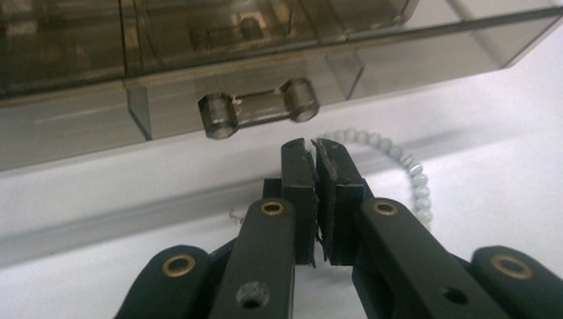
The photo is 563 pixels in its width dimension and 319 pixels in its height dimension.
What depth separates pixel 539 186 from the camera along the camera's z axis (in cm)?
13.4

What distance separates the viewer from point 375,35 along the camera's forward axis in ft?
0.272

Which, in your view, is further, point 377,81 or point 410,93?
point 410,93

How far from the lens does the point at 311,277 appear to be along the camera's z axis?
4.18 inches

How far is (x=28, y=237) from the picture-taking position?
10.8cm

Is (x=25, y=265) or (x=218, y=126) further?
(x=25, y=265)

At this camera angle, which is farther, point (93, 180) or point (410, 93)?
point (410, 93)

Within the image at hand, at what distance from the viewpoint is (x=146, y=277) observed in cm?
5.5

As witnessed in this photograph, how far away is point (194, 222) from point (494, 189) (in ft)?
0.439

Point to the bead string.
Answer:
(392, 153)

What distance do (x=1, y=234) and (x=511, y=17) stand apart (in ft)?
0.642

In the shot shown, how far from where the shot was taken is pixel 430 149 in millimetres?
140

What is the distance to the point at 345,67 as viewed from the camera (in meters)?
0.089

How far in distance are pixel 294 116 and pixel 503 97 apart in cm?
14.5

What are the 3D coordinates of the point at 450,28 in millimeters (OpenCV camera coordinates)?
(52, -41, 89)

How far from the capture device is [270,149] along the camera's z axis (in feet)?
0.441

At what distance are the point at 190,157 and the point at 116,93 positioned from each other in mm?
60

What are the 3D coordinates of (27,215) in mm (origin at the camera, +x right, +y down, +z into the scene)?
(-100, 22, 112)
